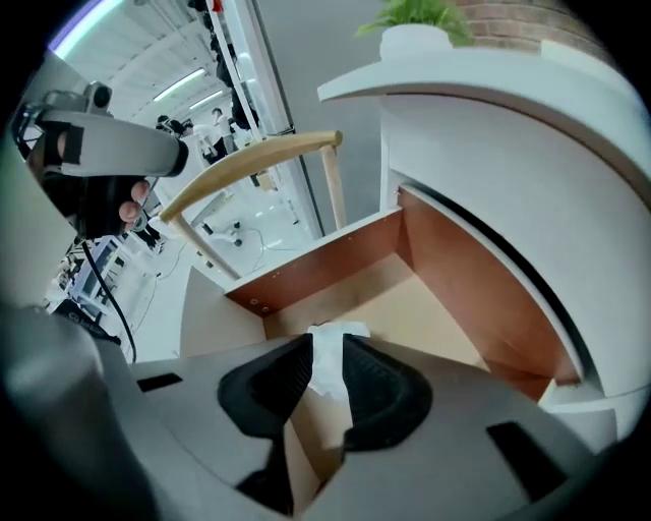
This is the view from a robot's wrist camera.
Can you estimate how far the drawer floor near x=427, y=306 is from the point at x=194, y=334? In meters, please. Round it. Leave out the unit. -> 0.29
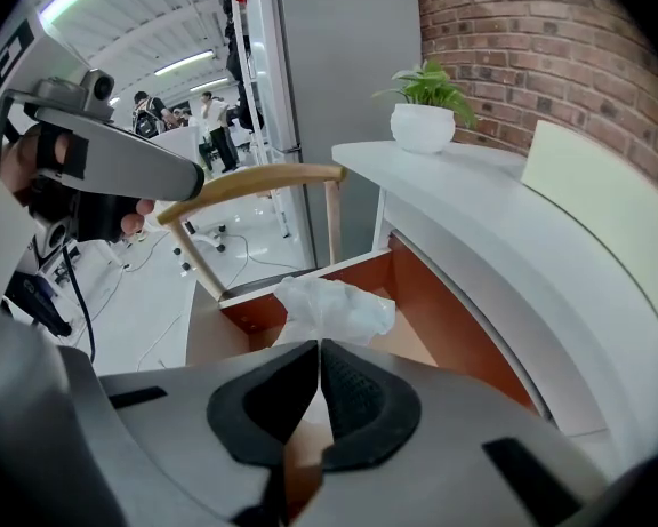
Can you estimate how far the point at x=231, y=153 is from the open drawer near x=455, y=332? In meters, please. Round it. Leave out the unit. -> 4.21
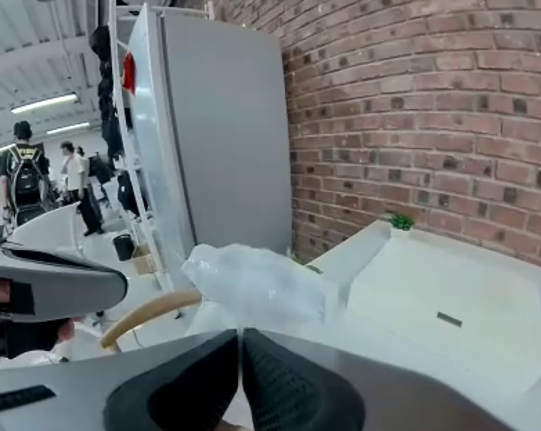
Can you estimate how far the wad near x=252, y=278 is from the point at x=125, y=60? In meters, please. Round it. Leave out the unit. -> 0.97
